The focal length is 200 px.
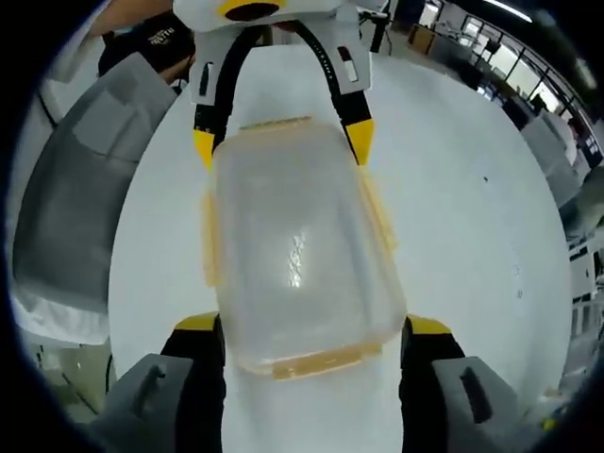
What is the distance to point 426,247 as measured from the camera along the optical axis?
19.2 cm

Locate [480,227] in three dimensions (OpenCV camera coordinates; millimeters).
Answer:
(243, -3, 206)

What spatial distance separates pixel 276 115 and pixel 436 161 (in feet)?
0.80

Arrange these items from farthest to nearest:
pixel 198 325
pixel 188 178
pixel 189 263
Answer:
1. pixel 188 178
2. pixel 189 263
3. pixel 198 325

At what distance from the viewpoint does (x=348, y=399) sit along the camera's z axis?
13.5cm

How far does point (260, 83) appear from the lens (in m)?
0.29

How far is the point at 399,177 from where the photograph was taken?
0.22 m

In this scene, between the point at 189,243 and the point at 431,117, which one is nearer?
the point at 189,243

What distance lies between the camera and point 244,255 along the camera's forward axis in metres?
0.15

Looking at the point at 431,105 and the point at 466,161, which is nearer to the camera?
the point at 466,161

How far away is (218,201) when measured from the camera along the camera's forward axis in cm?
15.4

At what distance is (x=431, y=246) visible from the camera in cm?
19.2

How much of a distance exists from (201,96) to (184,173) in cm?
13.6

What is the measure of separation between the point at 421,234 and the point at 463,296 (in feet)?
0.31

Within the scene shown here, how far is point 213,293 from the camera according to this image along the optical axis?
0.17 metres

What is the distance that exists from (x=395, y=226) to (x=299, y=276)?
0.12 metres

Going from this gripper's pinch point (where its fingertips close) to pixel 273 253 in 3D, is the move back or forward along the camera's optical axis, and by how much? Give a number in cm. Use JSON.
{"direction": "forward", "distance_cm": 2.1}

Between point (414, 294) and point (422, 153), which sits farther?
point (422, 153)

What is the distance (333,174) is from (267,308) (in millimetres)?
122

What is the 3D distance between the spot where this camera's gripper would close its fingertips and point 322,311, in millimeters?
3

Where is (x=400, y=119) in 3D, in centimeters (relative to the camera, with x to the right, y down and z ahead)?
(15.0, -18.2, 26.8)

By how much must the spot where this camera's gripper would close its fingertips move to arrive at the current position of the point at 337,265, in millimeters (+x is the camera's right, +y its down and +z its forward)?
(9, -29, 19)

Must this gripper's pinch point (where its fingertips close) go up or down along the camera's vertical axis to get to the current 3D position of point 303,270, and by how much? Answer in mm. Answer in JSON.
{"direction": "up", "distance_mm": 26}

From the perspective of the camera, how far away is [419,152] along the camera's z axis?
242mm

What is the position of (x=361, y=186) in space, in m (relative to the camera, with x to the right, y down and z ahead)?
(0.045, -0.038, 0.166)

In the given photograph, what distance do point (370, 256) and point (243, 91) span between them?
13.31 inches

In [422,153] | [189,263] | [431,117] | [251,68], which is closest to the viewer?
[189,263]
